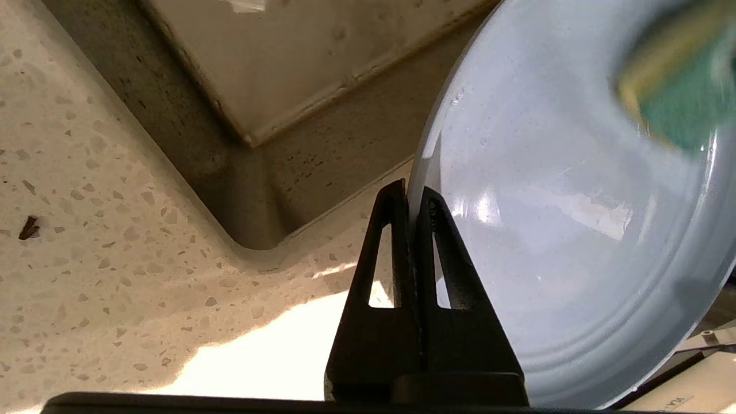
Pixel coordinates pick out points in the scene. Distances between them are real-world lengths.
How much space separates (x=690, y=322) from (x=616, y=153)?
9.4 centimetres

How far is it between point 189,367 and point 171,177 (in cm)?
7.4

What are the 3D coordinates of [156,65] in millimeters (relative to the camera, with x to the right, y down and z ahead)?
(-129, -87, 224)

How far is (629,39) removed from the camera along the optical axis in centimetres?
15.2

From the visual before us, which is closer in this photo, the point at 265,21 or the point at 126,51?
the point at 126,51

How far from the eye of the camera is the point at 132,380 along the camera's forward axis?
0.136m

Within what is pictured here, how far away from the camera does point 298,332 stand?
0.510ft

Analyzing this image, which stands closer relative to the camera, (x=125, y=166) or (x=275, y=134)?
(x=125, y=166)

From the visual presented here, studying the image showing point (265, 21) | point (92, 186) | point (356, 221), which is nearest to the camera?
point (92, 186)

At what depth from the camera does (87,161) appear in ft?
0.381

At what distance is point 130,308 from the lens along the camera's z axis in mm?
130

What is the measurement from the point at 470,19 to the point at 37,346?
1.286ft

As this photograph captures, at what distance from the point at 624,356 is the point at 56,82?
0.260 meters

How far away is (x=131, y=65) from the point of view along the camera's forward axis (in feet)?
0.558

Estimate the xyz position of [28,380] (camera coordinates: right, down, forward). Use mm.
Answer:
(-115, 57, 124)

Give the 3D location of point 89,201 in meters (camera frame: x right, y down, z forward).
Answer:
(-0.090, -0.003, 0.119)

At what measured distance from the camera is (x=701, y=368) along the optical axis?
29.2 centimetres

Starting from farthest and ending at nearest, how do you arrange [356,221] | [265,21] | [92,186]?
1. [265,21]
2. [356,221]
3. [92,186]

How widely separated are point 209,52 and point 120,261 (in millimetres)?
227

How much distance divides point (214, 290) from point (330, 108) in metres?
0.224

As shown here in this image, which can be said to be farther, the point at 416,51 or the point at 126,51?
the point at 416,51

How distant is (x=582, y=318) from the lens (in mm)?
189

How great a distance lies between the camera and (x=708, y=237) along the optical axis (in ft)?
0.630
